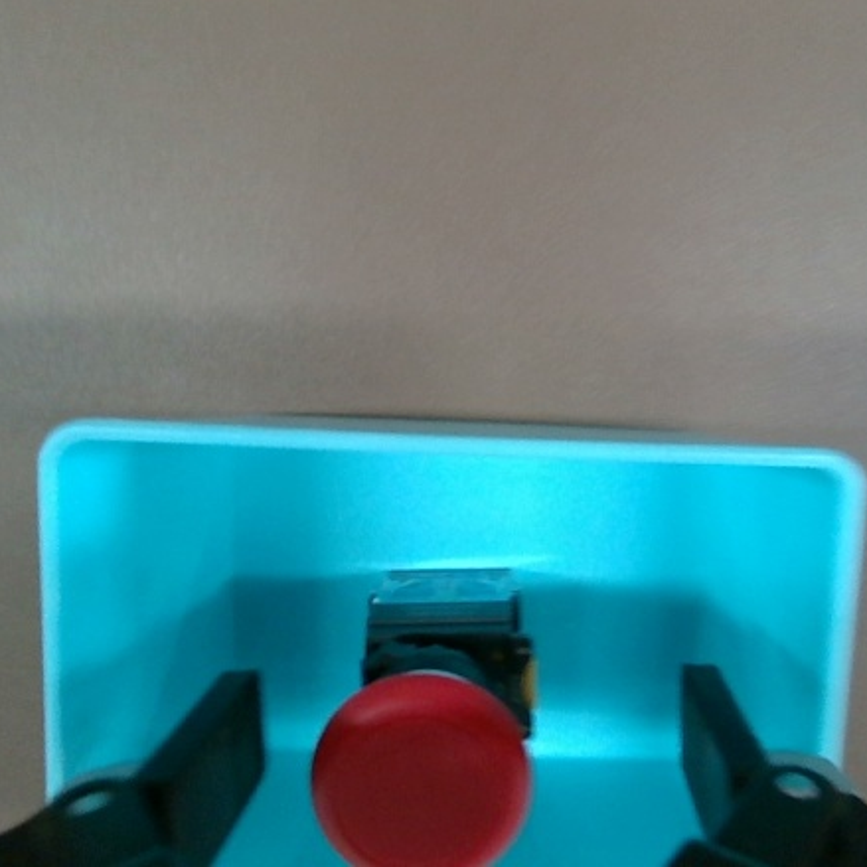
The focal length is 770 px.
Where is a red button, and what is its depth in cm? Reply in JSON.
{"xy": [423, 767], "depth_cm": 12.7}
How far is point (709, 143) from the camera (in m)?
0.20
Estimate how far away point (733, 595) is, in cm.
20.5
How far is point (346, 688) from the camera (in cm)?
21.6
